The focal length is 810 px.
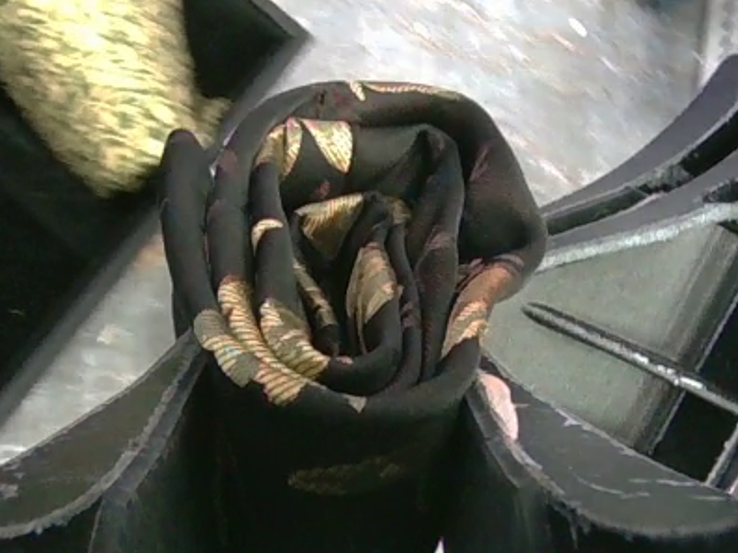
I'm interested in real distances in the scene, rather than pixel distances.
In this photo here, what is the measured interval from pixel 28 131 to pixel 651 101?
356 millimetres

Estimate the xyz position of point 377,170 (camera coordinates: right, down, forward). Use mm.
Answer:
(1, -18, 136)

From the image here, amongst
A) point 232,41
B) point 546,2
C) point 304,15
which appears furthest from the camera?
point 546,2

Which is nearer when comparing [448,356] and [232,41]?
[448,356]

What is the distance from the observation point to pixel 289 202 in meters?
0.134

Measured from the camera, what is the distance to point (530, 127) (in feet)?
1.420

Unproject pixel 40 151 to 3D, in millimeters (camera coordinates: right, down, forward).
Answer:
(-124, -47, 297)

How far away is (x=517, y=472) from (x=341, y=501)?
3.5 cm

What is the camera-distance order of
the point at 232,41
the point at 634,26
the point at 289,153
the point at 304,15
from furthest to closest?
the point at 634,26
the point at 304,15
the point at 232,41
the point at 289,153

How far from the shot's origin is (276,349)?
10.8cm

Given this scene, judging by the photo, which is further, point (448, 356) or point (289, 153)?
point (289, 153)

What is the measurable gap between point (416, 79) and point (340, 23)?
0.048 m

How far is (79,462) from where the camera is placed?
0.274 ft

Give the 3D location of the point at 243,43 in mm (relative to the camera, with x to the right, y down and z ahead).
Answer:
(-47, -86, 293)

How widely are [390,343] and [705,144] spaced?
0.117m

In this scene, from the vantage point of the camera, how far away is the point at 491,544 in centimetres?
8.6

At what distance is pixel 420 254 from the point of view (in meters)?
0.121

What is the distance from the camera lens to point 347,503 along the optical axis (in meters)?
0.110

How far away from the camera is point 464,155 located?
13.5 cm

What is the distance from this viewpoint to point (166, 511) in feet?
0.278

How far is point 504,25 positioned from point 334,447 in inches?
15.16

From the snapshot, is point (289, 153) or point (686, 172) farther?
point (686, 172)
